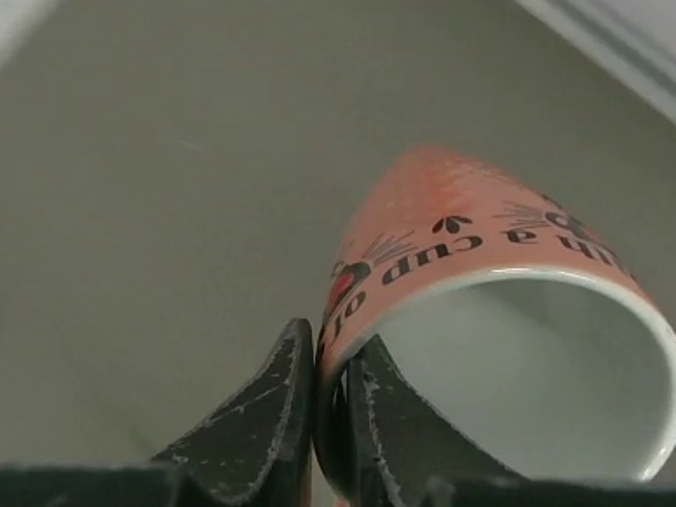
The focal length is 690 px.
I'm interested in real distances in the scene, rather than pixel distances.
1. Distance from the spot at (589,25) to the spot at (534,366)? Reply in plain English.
Somewhere around 30.7 cm.
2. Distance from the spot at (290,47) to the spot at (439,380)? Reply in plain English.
Somewhere around 32.6 cm.
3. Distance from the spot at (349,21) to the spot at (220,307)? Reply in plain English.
Somewhere around 19.8 cm.
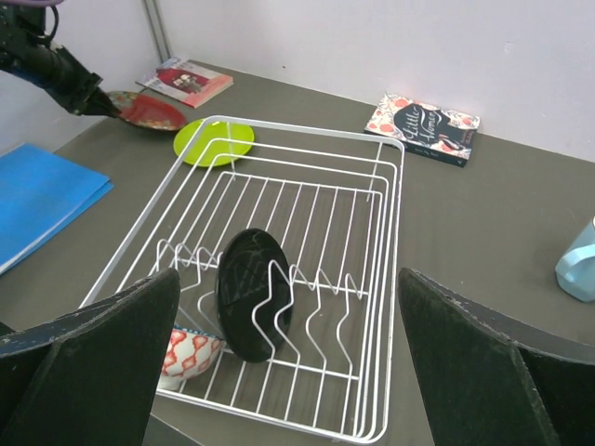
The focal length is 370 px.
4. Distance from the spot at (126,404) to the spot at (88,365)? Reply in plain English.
Somewhere around 2.6 cm.
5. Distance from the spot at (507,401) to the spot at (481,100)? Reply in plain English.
Somewhere around 74.9 cm.
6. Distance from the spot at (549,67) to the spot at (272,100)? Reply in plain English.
Somewhere around 52.1 cm.
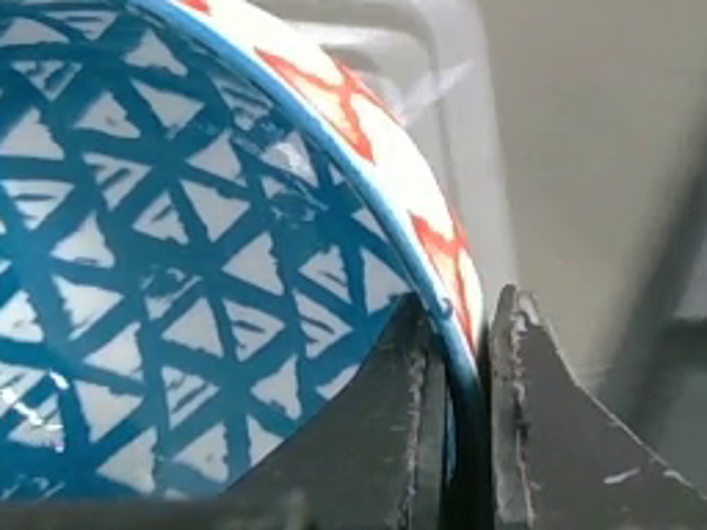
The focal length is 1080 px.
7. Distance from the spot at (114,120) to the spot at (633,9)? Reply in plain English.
Somewhere around 50.1 cm.
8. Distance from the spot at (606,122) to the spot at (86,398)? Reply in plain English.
Somewhere around 43.8 cm.
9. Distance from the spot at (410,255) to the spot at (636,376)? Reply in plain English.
Somewhere around 44.6 cm.
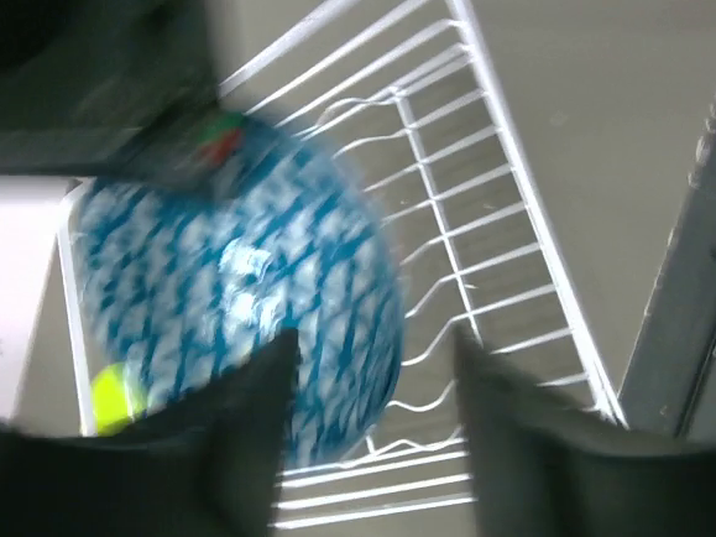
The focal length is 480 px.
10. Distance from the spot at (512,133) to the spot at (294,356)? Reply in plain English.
Somewhere around 28.8 cm.
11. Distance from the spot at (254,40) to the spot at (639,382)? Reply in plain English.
Somewhere around 47.1 cm.
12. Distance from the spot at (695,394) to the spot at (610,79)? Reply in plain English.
Somewhere around 21.3 cm.
